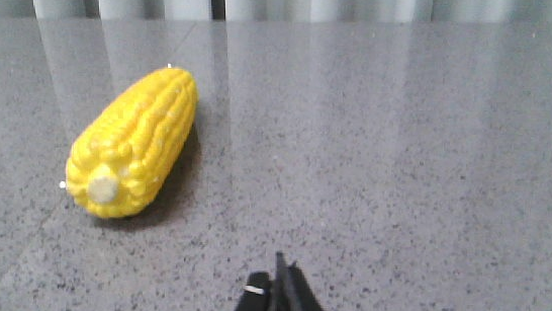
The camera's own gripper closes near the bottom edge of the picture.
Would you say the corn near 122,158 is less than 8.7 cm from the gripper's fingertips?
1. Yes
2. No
2
